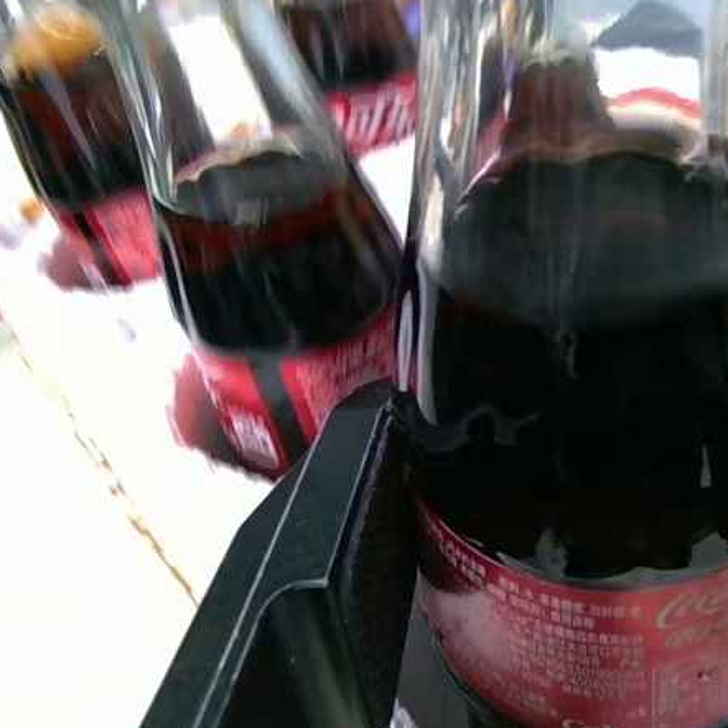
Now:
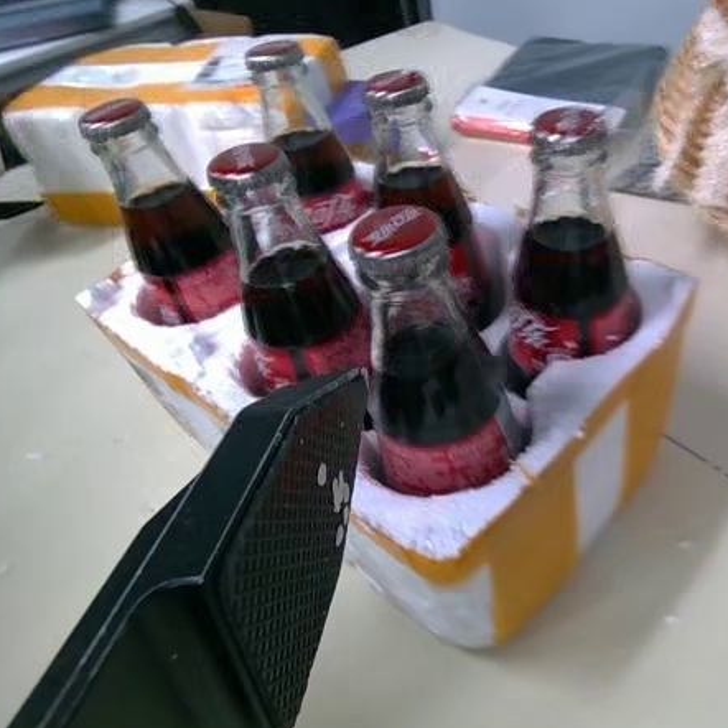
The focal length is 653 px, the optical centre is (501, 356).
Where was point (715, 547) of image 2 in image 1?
out of view
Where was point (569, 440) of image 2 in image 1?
out of view
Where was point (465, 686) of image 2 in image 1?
out of view
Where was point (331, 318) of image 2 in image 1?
[344, 295]
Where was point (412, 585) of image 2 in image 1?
out of view
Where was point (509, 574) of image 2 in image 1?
out of view
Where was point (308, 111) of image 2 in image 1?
out of view
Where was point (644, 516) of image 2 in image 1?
out of view
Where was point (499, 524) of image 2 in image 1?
out of view
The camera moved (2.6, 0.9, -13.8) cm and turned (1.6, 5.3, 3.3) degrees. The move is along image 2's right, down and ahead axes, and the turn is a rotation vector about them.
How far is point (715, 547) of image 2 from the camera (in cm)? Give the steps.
Same point in image 1: out of view, so can't triangulate
Estimated depth ≈ 30.3 cm
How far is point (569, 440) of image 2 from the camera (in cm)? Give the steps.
Same point in image 1: out of view, so can't triangulate
Estimated depth ≈ 22.2 cm
